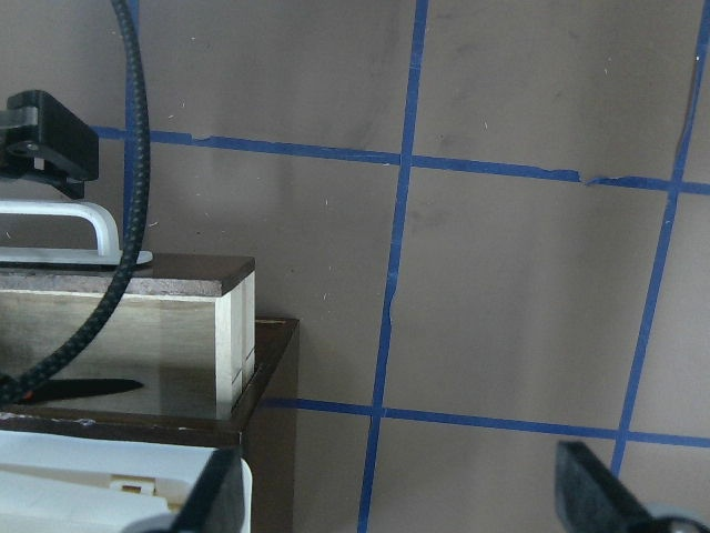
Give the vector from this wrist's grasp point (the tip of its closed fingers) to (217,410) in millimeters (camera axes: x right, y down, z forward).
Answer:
(-94, 26, 142)

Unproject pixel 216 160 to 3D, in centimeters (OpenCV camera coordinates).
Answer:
(-12.3, -9.5, 45.4)

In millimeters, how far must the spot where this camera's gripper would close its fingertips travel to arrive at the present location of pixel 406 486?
383

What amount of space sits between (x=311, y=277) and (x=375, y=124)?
14.6 centimetres

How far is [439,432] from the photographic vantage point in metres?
0.497

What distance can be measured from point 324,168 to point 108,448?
10.95 inches

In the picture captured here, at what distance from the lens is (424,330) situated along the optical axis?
0.478m

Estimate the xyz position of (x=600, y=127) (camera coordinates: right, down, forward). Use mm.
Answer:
(210, -121, 441)

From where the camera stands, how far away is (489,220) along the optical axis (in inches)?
18.04

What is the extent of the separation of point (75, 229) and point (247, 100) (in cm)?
19.7

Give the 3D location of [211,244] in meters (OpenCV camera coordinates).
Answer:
(-0.132, -0.022, 0.468)

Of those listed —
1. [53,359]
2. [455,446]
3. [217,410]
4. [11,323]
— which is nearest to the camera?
[53,359]

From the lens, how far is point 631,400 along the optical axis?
486 millimetres

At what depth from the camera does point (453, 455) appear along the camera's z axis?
0.501 meters

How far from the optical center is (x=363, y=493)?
51.0 cm

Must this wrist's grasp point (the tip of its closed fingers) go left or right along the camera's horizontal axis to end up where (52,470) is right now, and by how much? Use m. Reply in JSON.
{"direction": "left", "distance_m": 0.171}

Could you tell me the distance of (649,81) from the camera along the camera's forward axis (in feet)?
1.421

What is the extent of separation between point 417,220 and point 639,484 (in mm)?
341

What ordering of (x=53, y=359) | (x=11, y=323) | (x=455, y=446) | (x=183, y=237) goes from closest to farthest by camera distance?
(x=53, y=359) → (x=11, y=323) → (x=183, y=237) → (x=455, y=446)

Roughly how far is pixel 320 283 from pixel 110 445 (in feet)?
0.780

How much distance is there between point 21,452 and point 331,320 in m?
0.263

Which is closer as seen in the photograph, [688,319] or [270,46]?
[270,46]

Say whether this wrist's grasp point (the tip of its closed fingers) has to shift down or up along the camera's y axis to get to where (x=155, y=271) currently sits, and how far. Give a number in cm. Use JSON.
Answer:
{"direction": "up", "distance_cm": 5.6}

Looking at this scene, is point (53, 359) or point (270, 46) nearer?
point (53, 359)

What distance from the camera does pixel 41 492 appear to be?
10.55 inches

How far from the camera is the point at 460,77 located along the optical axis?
0.436 metres

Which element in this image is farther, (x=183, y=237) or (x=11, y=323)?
(x=183, y=237)
